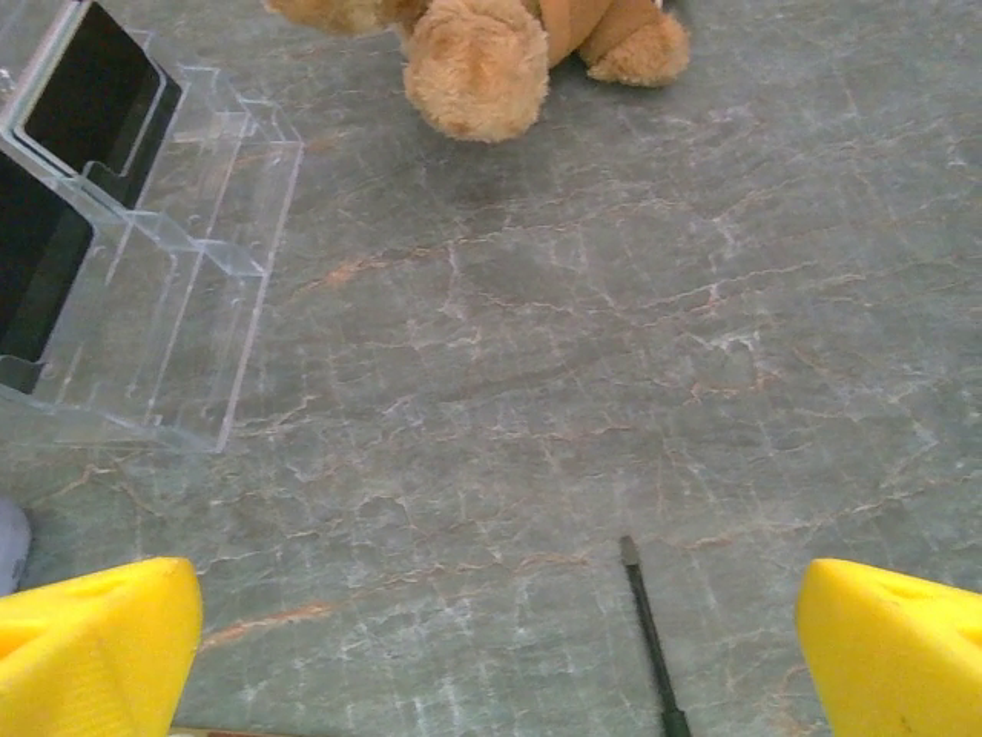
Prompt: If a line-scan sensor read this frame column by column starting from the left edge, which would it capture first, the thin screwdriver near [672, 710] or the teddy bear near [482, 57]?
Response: the teddy bear

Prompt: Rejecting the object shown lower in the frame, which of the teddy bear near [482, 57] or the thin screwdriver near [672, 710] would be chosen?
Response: the teddy bear

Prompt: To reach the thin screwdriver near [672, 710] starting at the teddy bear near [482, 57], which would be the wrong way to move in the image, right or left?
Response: left

